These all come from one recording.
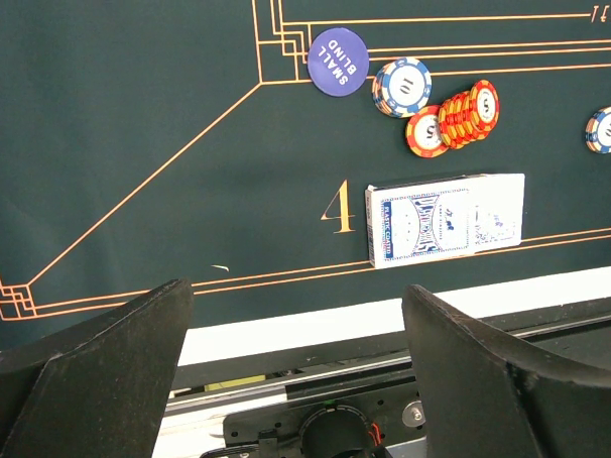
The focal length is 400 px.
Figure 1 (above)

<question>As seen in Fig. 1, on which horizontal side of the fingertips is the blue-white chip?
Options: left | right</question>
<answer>right</answer>
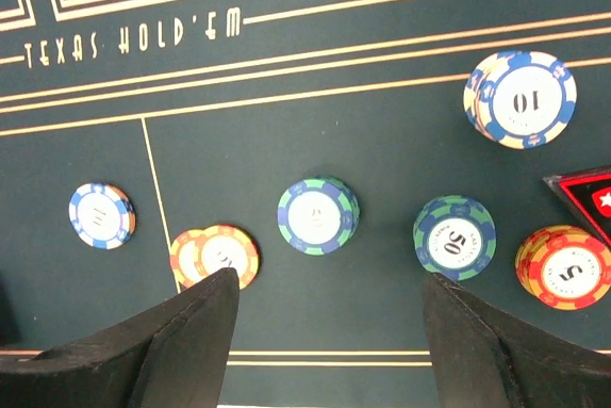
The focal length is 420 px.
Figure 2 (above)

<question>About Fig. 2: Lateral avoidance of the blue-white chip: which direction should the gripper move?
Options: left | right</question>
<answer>right</answer>
